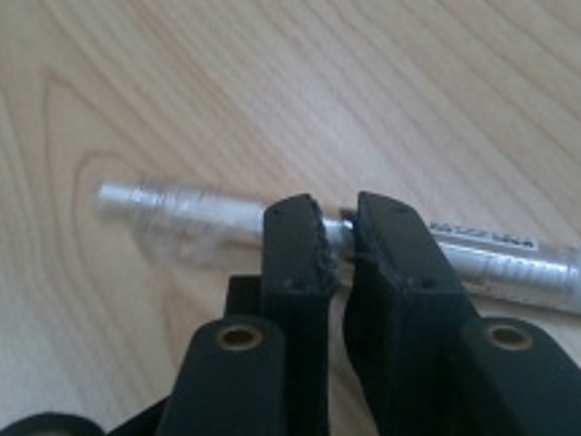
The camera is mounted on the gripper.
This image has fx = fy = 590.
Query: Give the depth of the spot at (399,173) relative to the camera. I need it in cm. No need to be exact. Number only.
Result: 13
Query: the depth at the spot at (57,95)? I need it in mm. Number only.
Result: 148
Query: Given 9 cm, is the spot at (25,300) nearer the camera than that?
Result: No
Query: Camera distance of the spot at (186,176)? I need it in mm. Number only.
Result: 133
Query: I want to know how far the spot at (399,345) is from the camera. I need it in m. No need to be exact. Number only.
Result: 0.07
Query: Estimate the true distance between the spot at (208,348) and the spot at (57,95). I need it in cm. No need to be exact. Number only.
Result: 11
